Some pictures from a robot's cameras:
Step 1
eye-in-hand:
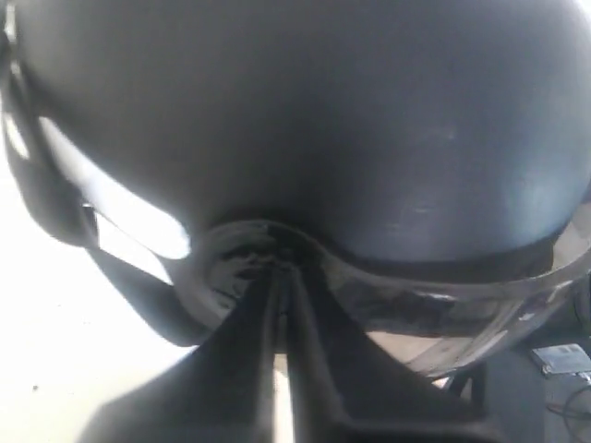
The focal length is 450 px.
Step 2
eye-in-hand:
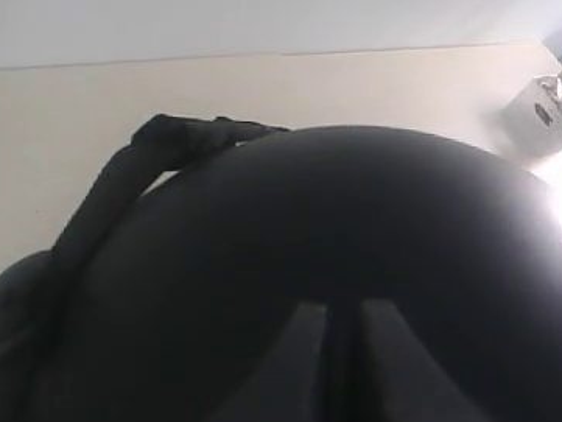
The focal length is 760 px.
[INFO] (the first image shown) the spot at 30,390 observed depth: 334mm
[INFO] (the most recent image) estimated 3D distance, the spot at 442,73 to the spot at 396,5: 266mm
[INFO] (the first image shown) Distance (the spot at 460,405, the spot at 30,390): 365mm
